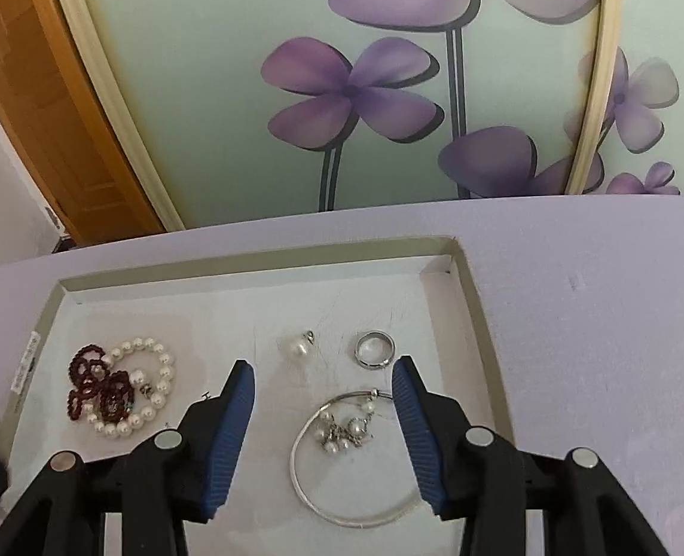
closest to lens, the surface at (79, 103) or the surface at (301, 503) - The surface at (301, 503)
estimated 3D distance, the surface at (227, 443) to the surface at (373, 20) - 560 millimeters
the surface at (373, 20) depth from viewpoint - 445 millimeters
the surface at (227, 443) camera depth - 85 millimeters
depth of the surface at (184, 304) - 239 millimeters
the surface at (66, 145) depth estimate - 1097 millimeters
